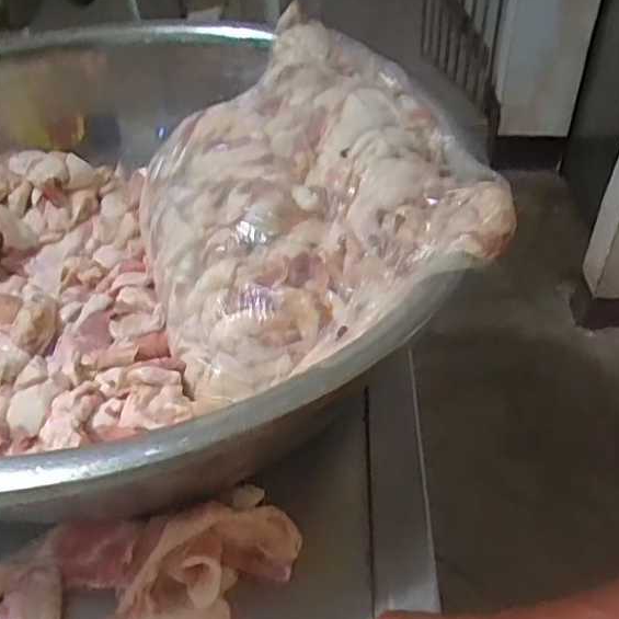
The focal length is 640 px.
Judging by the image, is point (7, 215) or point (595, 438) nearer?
point (7, 215)

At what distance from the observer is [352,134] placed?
656mm

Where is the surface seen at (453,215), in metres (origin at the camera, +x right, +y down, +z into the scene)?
(0.119, -0.078, 0.528)

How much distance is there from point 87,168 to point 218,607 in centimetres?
61.3

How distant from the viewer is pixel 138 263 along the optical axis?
0.800 meters

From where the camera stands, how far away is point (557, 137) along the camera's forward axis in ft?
7.813

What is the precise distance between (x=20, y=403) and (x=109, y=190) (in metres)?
0.396

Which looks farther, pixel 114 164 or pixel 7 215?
pixel 114 164

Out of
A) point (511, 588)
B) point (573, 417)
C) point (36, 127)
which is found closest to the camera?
point (36, 127)

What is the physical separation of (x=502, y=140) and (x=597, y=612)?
6.312ft

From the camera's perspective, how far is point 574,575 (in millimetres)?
1417

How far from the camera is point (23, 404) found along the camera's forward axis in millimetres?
593

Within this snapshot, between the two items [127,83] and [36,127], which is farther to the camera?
[36,127]

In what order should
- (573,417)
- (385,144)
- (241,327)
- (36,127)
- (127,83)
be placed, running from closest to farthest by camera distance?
(241,327) < (385,144) < (127,83) < (36,127) < (573,417)

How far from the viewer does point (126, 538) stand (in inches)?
21.77

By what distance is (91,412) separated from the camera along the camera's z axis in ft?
1.859

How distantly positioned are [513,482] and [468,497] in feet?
0.372

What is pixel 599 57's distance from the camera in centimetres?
168.7

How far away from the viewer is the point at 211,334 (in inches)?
22.84

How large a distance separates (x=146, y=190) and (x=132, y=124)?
0.370ft

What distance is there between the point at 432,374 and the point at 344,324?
1054 mm

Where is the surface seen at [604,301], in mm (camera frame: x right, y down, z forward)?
(814, -21, 1755)

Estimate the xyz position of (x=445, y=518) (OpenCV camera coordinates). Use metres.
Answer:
(0.312, 0.480, 1.468)
